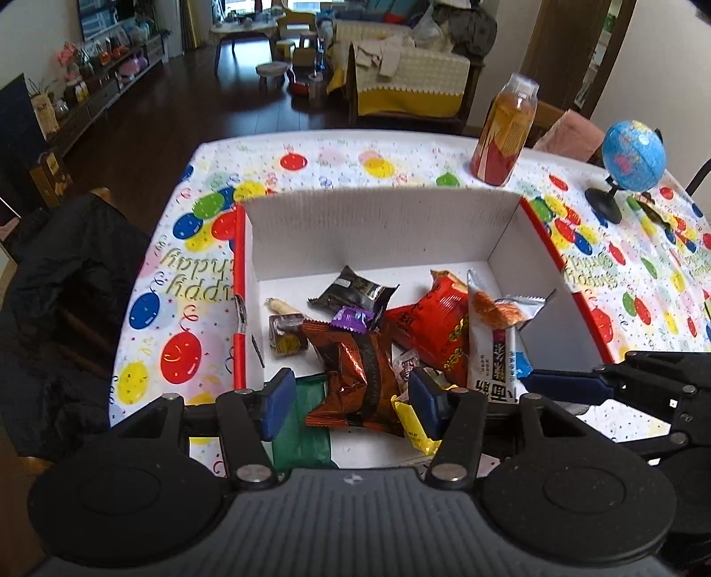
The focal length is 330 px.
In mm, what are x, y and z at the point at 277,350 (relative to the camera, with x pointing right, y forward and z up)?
(-66, 289, -49)

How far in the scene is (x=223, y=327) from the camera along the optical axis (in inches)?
12.06

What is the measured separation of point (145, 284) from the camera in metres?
0.323

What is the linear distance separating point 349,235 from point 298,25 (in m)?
4.602

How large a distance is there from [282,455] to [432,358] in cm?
15.0

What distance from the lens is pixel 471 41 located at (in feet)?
4.817

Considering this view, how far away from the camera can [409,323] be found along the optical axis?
0.937ft

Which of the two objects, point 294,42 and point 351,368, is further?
point 294,42

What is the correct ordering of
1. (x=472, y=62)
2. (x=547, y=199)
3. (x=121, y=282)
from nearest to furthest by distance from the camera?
(x=121, y=282) < (x=547, y=199) < (x=472, y=62)

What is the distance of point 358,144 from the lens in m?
0.511

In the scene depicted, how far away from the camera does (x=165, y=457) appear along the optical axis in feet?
0.189

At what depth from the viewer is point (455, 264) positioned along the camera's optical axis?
37.9 centimetres

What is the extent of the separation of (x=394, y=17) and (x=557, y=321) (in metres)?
2.947

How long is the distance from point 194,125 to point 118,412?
2.231m

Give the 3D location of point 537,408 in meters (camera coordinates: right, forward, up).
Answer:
(0.052, 0.079, -0.032)

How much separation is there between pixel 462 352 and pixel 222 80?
3.188 meters

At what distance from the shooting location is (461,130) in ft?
6.391

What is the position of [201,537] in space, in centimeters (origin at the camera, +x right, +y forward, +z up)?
(-2.5, 4.0, -4.0)

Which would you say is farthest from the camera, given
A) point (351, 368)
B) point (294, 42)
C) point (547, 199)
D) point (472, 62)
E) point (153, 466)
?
point (294, 42)

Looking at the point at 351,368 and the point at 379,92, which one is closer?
the point at 351,368

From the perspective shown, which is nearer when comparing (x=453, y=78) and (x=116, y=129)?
(x=453, y=78)

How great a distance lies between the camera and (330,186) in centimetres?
44.0

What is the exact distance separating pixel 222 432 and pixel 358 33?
104.32 inches
